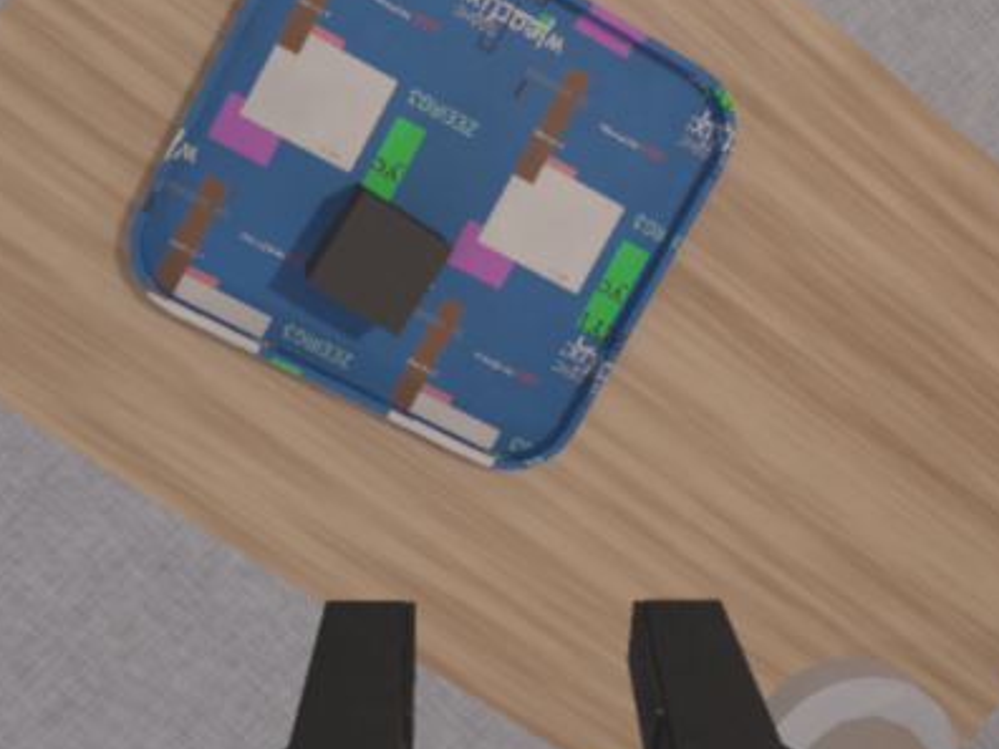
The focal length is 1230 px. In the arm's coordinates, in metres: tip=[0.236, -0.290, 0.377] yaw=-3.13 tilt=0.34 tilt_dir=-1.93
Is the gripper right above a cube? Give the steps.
Cube: at (377, 261)
Going straight down, the gripper lands at: (362, 258)
Offset right in the picture ≈ 0.005 m
Offset up in the picture ≈ -0.001 m
Picture right, in the arm's axes = (cos(yaw), sin(yaw)) = (cos(-3.13), sin(-3.13)) = (-1.000, -0.012)
Picture up, in the arm's axes = (-sin(yaw), cos(yaw)) = (0.012, -1.000)
Move = offset right · picture right + offset up · picture up = 0.005 · (-1.000, -0.012) + (-0.001) · (0.012, -1.000) = (-0.005, 0.001) m
Target = tip + move = (0.236, -0.290) + (-0.005, 0.001) = (0.231, -0.289) m
Length of the move = √((-0.005)² + 0.001²) = 0.005 m
Lined up (within 0.02 m)? 0.005 < 0.02, so yes
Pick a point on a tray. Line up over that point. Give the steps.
Tray: at (452, 137)
Going straight down, the gripper lands at: (362, 258)
Offset right in the picture ≈ 0.036 m
Offset up in the picture ≈ 0.039 m
Picture right, in the arm's axes = (cos(yaw), sin(yaw)) = (cos(-3.13), sin(-3.13)) = (-1.000, -0.012)
Picture up, in the arm's axes = (-sin(yaw), cos(yaw)) = (0.012, -1.000)
Move = offset right · picture right + offset up · picture up = 0.036 · (-1.000, -0.012) + 0.039 · (0.012, -1.000) = (-0.036, -0.039) m
Target = tip + move = (0.236, -0.290) + (-0.036, -0.039) = (0.200, -0.329) m
Length of the move = √((-0.036)² + (-0.039)²) = 0.053 m
Lined up before the move (within 0.02 m)? 0.053 ≥ 0.02, so no
